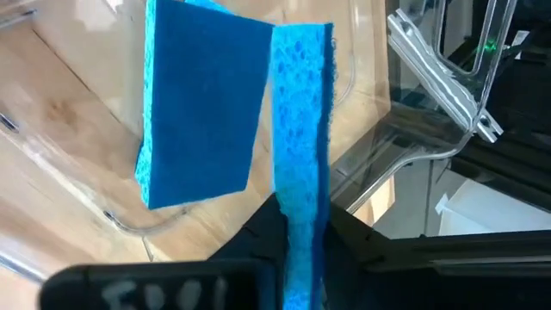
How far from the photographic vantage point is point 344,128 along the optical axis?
0.973 feet

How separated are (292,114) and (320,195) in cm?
2.4

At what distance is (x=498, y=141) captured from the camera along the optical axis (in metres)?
0.253

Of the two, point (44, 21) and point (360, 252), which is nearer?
point (360, 252)

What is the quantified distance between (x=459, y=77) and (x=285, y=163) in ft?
0.842

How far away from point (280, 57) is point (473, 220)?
4.143 meters

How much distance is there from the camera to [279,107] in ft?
0.258

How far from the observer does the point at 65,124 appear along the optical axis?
0.145m

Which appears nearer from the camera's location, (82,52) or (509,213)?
(82,52)

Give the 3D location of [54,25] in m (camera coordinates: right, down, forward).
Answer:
(-0.104, -0.061, 0.128)

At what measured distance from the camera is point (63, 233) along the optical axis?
0.548 ft

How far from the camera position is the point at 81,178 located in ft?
0.527

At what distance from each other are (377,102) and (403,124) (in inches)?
1.46

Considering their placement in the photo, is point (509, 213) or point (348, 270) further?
point (509, 213)

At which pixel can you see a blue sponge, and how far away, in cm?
(300, 147), 7.8 cm

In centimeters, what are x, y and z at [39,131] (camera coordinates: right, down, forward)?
(-12.1, -1.3, 14.0)

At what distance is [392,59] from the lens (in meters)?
0.286

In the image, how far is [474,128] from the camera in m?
0.264
